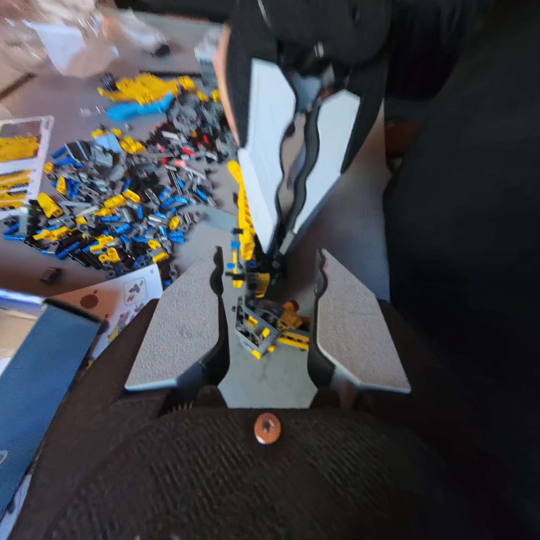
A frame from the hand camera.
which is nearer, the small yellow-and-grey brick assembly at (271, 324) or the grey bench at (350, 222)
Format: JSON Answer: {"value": "small yellow-and-grey brick assembly"}
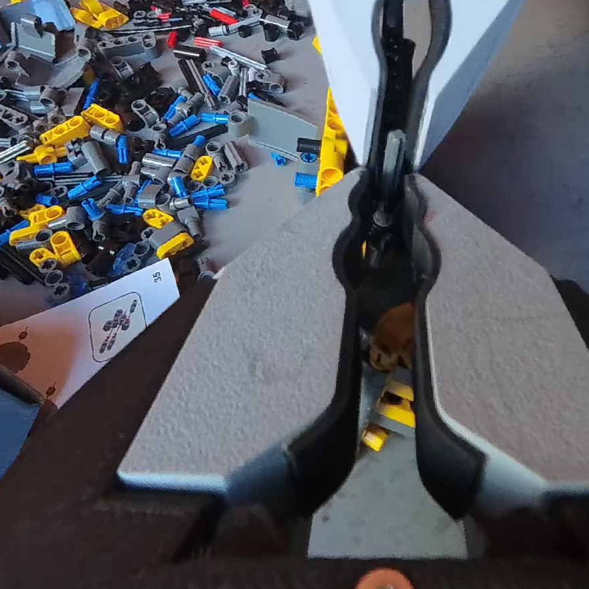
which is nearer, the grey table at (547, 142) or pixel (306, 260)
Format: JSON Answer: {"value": "pixel (306, 260)"}
